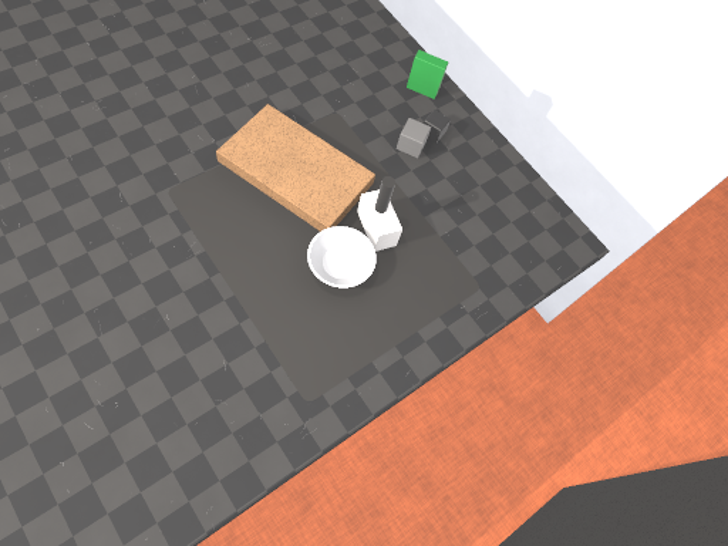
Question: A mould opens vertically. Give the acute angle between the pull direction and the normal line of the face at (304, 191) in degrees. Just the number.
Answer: 0

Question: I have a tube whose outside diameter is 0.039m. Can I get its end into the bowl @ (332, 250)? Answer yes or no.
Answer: yes

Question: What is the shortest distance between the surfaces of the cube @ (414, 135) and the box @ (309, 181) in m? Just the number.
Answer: 0.069

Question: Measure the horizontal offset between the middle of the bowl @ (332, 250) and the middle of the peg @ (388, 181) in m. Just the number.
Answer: 0.076

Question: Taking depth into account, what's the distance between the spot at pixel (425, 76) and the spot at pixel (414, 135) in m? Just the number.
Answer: 0.110

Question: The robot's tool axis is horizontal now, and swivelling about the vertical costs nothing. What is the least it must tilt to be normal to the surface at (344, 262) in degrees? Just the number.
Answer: 90

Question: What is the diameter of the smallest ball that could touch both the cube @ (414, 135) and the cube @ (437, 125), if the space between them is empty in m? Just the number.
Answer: 0.007

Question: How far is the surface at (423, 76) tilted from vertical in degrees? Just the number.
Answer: 0

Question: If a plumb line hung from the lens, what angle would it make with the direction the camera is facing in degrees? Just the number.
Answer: 27

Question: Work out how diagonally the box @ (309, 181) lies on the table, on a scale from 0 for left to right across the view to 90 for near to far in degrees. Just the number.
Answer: 35

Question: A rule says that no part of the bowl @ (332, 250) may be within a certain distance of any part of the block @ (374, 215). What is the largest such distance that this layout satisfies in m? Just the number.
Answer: 0.006

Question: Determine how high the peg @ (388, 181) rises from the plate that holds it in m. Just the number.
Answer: 0.057

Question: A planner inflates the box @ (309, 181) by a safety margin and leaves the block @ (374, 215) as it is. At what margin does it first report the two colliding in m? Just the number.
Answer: 0.008

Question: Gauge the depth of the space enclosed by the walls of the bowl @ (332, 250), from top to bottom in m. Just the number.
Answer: 0.017

